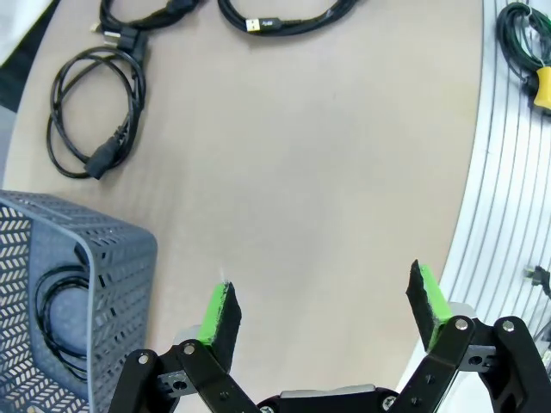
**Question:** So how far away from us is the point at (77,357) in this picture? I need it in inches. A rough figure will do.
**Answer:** 13 in

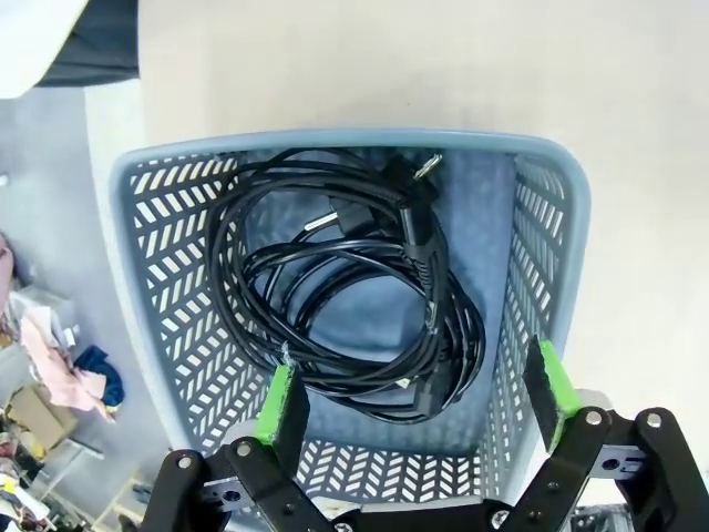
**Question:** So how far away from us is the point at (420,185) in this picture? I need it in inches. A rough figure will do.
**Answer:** 9 in

